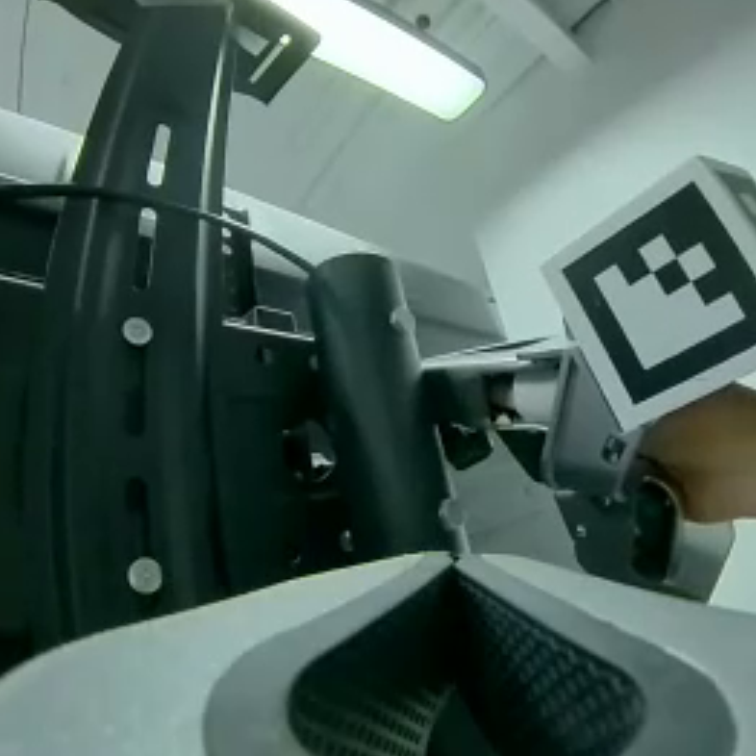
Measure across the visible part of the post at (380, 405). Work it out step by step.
Real size ~ 4.3 cm
Opposite edges: (326, 416), (422, 397)
Apparent size = sqrt((422 - 326)**2 + (416 - 397)**2) = 98 px
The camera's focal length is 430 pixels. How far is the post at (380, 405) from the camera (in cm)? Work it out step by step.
Depth = focal length * real size / apparent size = 430 * 4.3 / 98 = 18.9 cm
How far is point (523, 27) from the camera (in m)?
1.227
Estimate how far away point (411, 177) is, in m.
2.027
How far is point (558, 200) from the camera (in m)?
1.451
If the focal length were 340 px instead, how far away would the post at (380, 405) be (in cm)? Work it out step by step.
Depth = focal length * real size / apparent size = 340 * 4.3 / 98 = 14.9 cm
